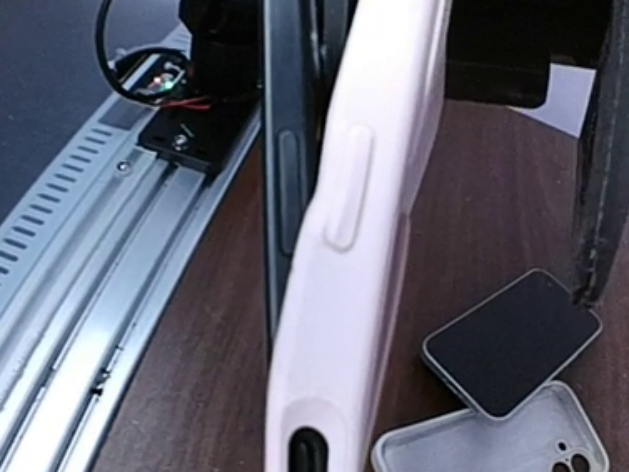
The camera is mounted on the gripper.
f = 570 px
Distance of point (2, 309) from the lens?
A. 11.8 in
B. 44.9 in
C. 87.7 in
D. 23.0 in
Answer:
A. 11.8 in
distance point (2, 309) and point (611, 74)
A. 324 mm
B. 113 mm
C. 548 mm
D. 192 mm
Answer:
A. 324 mm
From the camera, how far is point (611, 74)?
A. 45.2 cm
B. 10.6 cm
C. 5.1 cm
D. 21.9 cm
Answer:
B. 10.6 cm
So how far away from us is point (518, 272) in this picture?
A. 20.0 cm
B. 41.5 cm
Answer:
B. 41.5 cm
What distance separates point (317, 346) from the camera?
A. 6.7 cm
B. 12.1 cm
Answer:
A. 6.7 cm
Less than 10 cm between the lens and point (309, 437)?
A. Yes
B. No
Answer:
A. Yes
